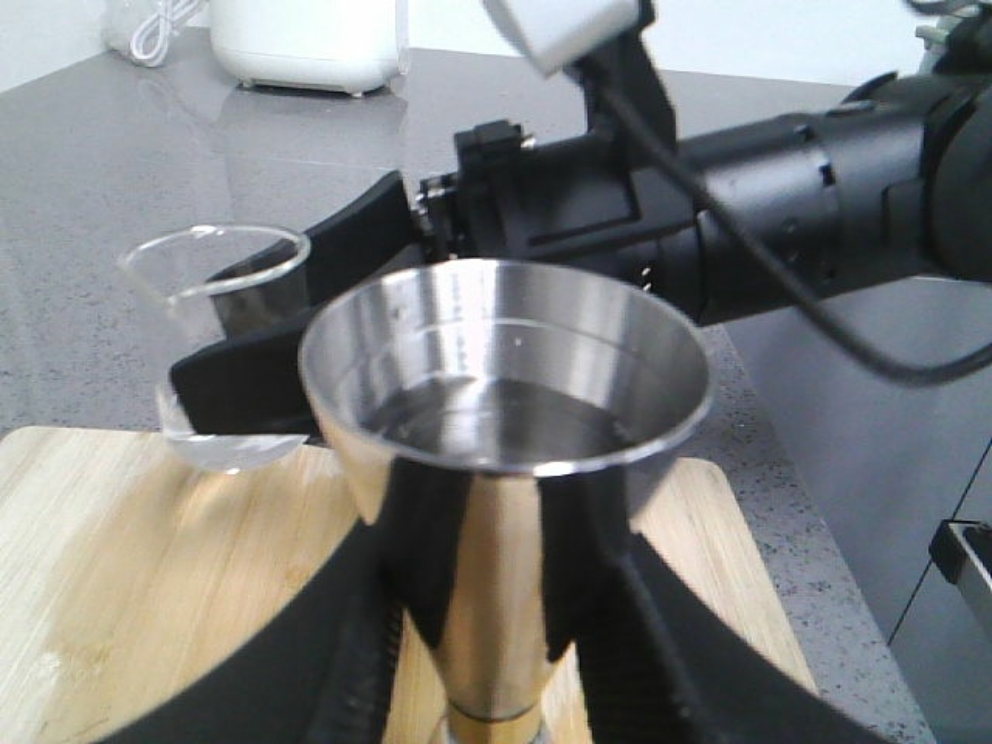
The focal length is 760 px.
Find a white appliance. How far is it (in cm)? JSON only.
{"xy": [329, 45], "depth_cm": 81.1}
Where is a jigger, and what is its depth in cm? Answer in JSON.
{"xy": [504, 403], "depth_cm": 11.4}
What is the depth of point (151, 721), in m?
0.063
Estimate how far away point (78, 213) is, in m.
0.522
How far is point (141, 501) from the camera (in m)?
0.266
